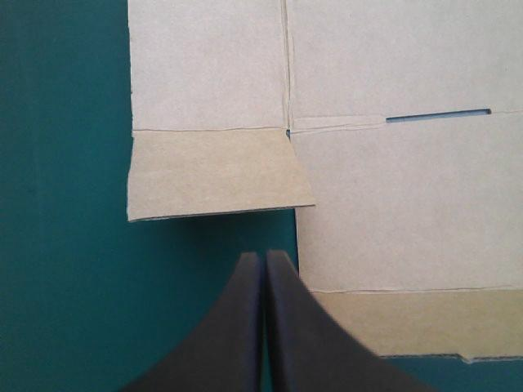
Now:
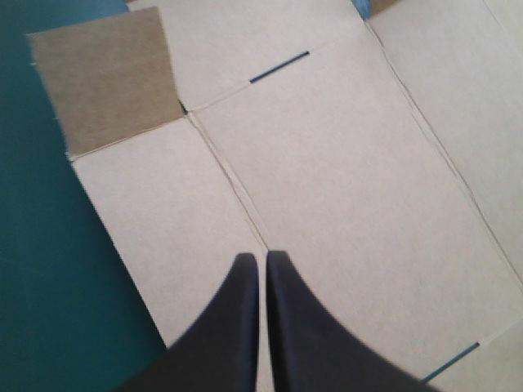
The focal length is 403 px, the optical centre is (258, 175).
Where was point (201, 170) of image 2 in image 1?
out of view
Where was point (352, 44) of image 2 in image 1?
out of view
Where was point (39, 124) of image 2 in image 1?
out of view
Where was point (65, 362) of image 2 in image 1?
[71, 194]
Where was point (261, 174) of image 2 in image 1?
out of view
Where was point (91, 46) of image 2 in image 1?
out of view
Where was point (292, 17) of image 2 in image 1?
out of view
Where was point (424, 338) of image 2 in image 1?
[506, 179]
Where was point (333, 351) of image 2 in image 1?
on the gripper
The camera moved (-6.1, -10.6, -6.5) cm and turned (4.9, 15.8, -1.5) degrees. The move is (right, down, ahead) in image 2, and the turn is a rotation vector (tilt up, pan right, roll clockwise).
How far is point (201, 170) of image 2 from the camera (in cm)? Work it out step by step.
In image 1: out of view, so can't triangulate
Depth by eye ≈ 33.4 cm
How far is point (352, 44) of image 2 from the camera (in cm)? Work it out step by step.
In image 1: out of view, so can't triangulate
Depth by eye ≈ 36.8 cm
